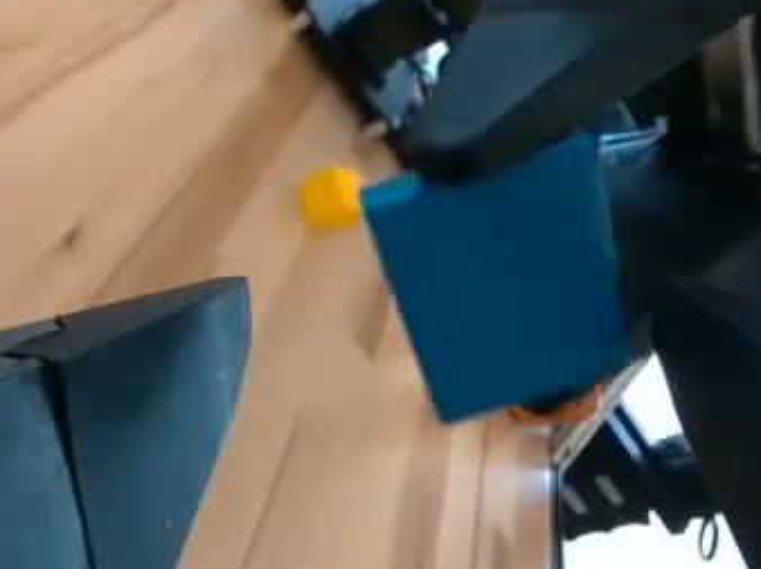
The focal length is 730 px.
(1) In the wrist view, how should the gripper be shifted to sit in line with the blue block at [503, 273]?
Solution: right by 0.6 cm; up by 0.9 cm
